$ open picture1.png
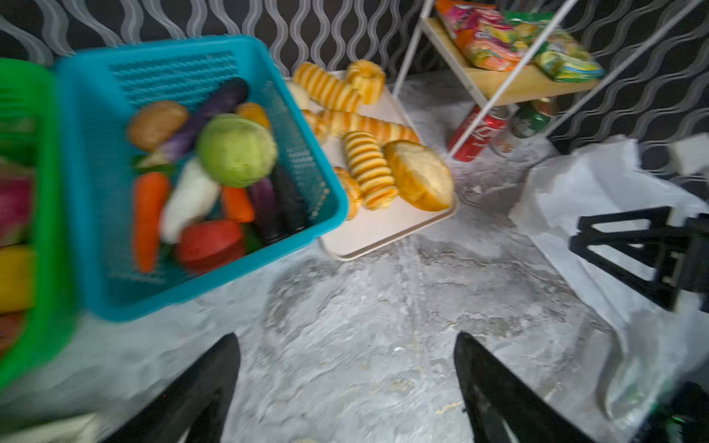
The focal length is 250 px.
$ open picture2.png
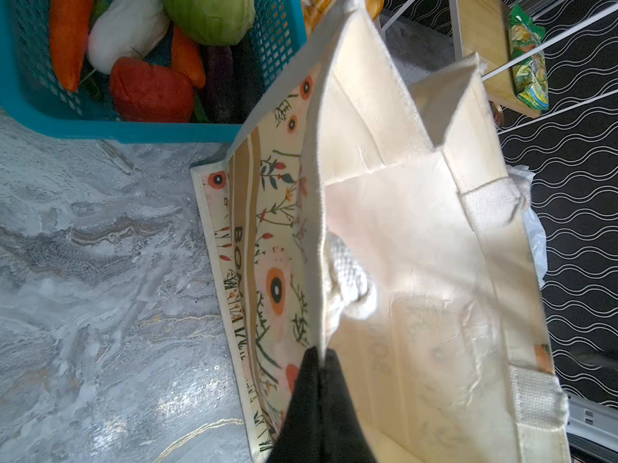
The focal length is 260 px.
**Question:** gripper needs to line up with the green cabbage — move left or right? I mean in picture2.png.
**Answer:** left

